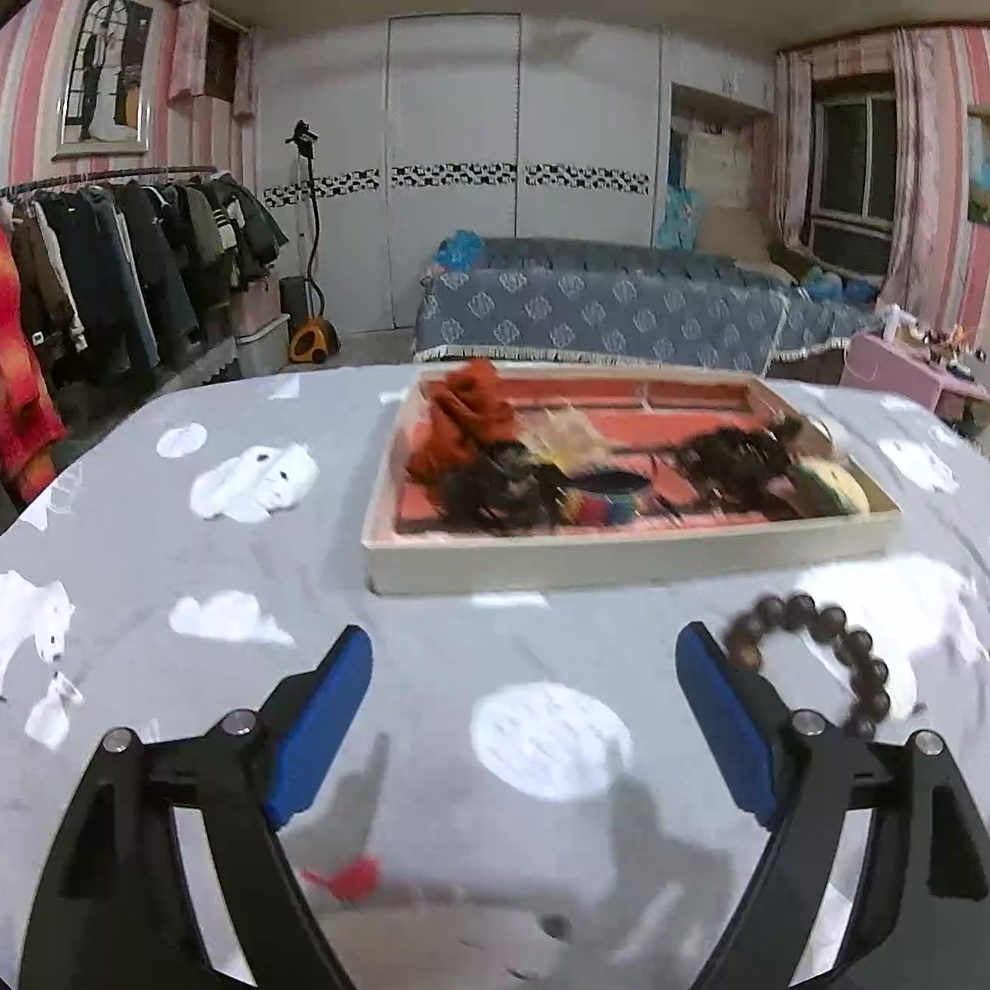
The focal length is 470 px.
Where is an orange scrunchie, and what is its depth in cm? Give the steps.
Pixel: (467, 410)
Endpoints: (432, 385), (473, 459)
Apparent size = √((473 - 432)² + (459 - 385)²) = 85 px
Physical size ≈ 4.9 cm
Distance = focal length · physical size / apparent size = 470 · 4.9 / 85 = 27.1 cm
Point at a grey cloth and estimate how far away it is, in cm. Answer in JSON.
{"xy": [649, 864], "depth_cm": 12.1}
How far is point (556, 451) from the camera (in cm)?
29.2
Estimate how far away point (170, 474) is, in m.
0.312
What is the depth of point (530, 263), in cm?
251.2
